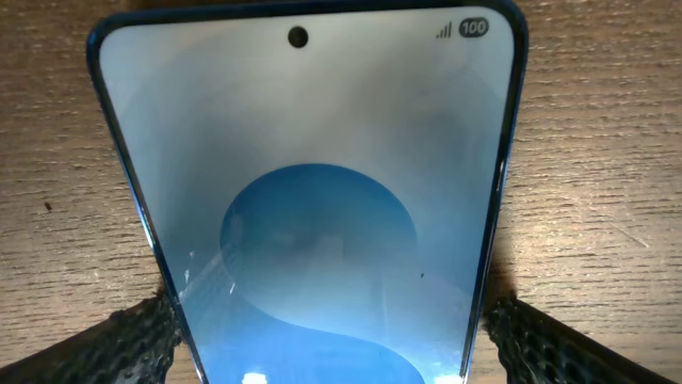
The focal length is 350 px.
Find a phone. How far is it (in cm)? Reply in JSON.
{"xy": [311, 117], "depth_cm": 6.2}
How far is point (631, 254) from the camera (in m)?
0.087
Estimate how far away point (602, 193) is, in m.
0.080
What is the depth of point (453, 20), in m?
0.055
